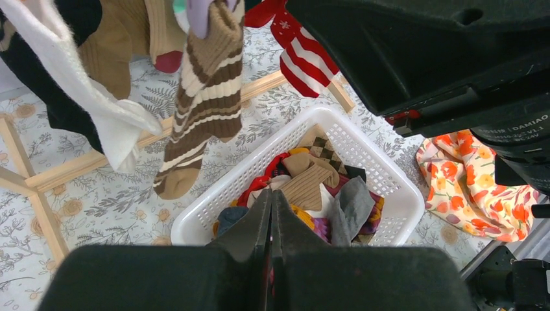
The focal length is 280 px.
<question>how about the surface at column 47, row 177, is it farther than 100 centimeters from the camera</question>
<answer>No</answer>
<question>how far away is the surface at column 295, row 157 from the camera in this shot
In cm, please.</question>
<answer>48.9</answer>
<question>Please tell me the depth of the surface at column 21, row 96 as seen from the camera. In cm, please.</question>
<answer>49.4</answer>
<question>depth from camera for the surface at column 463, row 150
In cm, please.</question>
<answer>61.4</answer>
